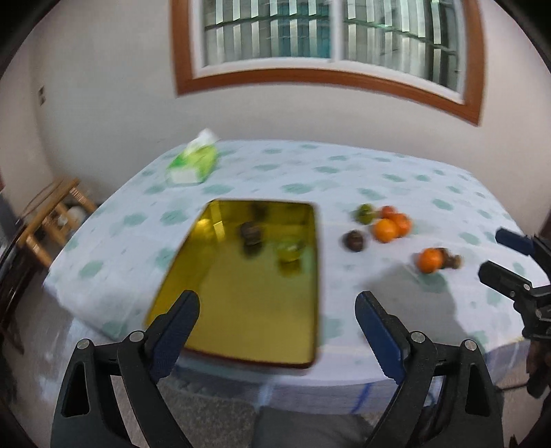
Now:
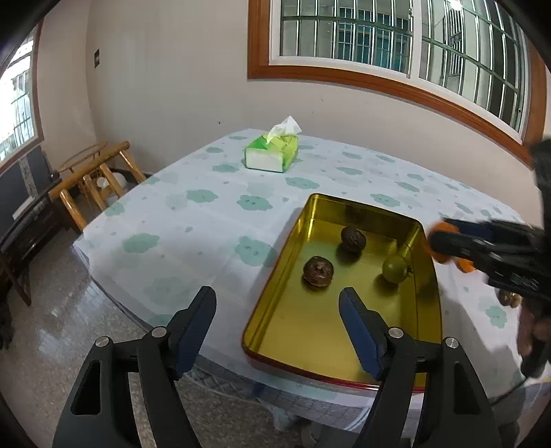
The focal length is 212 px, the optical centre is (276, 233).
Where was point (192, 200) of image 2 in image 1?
[127, 224]
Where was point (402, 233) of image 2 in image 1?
[302, 218]
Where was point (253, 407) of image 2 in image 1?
[237, 404]
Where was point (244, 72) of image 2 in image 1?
[173, 90]
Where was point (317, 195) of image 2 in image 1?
[216, 201]
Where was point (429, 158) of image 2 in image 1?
[362, 135]
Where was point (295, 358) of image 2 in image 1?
[199, 341]
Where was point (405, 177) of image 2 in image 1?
[325, 161]
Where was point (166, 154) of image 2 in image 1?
[117, 180]
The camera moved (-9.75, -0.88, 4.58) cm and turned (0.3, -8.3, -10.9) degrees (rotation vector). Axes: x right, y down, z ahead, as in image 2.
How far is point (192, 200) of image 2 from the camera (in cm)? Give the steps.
Same point in image 1: (127, 224)
Lens distortion: too large to triangulate
Depth by eye ~ 37.1 cm
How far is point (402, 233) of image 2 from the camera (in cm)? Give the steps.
Same point in image 1: (302, 218)
Lens distortion: too large to triangulate
Depth by eye ~ 28.6 cm
